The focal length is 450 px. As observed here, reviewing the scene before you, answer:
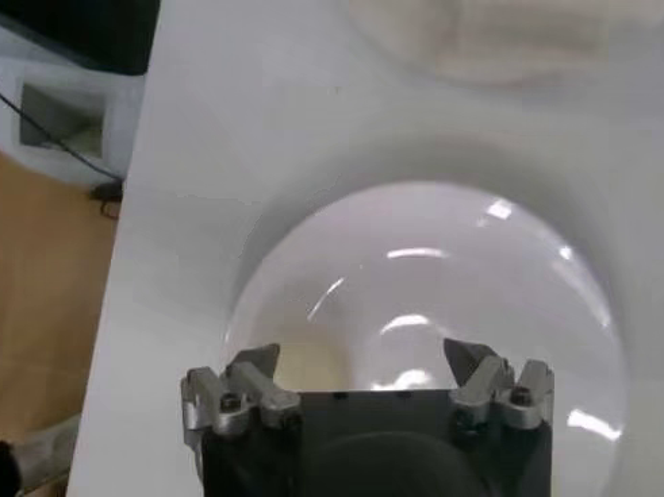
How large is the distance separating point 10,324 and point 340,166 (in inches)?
46.33

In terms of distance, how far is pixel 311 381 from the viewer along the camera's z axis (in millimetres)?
353

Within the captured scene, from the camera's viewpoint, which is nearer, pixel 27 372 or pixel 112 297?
pixel 112 297

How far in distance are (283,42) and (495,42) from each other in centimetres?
17.5

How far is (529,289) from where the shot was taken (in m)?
0.347

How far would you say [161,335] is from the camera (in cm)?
36.8

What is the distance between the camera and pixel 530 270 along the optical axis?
1.134 ft

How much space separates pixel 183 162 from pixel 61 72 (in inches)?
28.66

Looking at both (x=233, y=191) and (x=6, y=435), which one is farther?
(x=6, y=435)

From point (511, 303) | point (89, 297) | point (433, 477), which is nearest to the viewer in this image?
point (433, 477)

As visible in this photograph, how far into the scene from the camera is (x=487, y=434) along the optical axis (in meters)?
0.143

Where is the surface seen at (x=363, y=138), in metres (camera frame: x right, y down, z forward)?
(0.026, -0.091, 0.370)

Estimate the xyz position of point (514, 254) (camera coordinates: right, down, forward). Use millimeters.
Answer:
(145, 5, 346)

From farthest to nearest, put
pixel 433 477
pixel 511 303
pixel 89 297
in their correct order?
pixel 89 297, pixel 511 303, pixel 433 477

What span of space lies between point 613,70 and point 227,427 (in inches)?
15.95

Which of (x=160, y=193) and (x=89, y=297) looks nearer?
(x=160, y=193)

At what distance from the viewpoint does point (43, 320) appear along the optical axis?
1.156 meters

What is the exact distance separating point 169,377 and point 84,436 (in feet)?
0.276

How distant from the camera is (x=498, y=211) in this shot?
1.115 feet

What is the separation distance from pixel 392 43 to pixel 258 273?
0.219 metres

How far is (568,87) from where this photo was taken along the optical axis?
0.364 meters

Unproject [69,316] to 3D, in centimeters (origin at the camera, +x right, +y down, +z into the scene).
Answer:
(-66.5, 17.3, 115.1)

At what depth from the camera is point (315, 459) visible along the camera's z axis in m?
0.132
